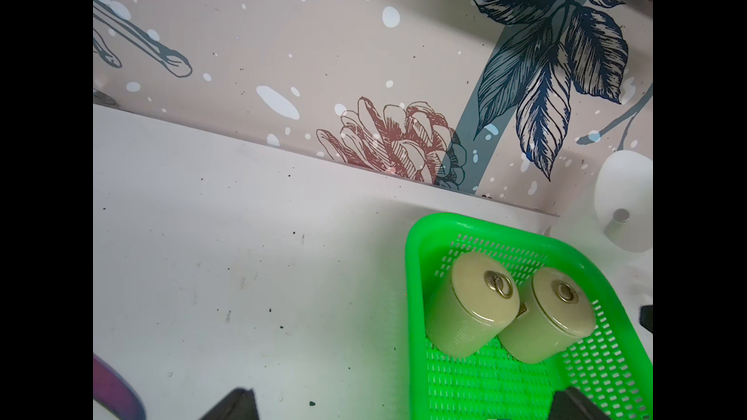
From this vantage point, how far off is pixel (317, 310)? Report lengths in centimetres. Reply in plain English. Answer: About 34.7 cm from the camera.
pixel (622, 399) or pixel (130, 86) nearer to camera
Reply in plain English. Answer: Pixel (622, 399) is nearer the lens.
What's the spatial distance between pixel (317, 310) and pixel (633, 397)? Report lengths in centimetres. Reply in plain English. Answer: Estimated: 32.7 cm.
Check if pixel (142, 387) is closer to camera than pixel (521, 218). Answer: yes
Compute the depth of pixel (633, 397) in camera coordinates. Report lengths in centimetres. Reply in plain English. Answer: 27.9 cm.
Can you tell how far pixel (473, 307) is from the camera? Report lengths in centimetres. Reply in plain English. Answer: Pixel (473, 307) sits about 28.3 cm away.
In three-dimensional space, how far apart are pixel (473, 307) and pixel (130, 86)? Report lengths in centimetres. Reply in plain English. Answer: Close to 52.9 cm.
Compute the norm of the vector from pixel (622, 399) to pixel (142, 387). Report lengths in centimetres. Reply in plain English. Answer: Roughly 43.7 cm.
